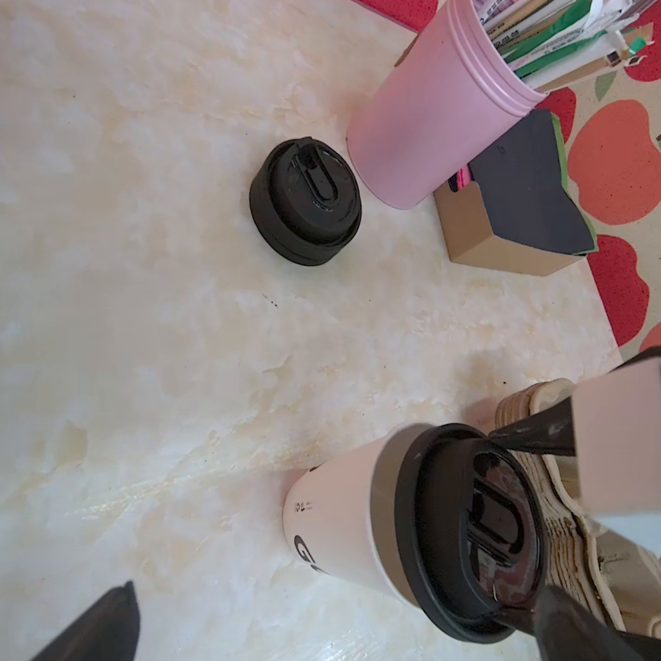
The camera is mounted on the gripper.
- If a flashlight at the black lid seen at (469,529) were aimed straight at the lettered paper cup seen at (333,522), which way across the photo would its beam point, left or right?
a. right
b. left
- b.
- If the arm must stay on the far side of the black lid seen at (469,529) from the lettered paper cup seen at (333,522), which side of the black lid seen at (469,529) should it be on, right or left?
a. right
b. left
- a.
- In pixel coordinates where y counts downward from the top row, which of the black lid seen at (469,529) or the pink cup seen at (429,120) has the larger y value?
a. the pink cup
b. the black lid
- b.
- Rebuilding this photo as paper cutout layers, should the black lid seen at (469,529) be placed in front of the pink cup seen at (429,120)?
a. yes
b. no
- a.
